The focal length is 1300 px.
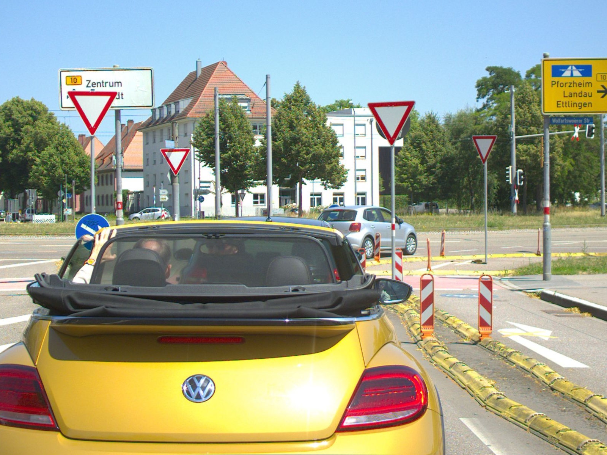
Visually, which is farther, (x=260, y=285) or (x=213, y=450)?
(x=260, y=285)

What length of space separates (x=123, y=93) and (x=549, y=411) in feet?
42.0

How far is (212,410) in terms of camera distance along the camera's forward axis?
4.25 m

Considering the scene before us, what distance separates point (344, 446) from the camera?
4.39m

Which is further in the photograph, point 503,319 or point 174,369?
point 503,319

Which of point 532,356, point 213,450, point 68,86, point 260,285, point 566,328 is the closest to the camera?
point 213,450

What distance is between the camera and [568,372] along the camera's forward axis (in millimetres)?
12319

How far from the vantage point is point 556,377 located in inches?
447

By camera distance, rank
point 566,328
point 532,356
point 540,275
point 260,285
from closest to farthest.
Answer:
point 260,285 < point 532,356 < point 566,328 < point 540,275

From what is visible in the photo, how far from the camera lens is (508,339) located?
49.9ft

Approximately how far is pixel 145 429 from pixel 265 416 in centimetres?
40

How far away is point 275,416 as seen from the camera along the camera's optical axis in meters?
4.33

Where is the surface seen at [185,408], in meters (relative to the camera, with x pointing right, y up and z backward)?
(-0.40, -0.61, -4.36)

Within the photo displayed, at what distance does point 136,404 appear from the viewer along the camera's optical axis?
4361mm

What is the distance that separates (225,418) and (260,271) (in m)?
1.45

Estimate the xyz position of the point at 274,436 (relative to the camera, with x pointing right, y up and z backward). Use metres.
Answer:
(-0.10, -0.70, -4.34)

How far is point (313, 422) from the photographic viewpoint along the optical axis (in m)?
4.37

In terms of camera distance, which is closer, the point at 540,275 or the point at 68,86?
the point at 68,86

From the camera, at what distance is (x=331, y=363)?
4551 mm

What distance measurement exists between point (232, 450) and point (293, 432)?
0.74ft

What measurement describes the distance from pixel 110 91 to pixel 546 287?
890cm

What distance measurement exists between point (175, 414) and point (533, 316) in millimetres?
14728

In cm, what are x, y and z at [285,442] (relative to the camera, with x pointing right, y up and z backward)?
(-6, -71, -433)
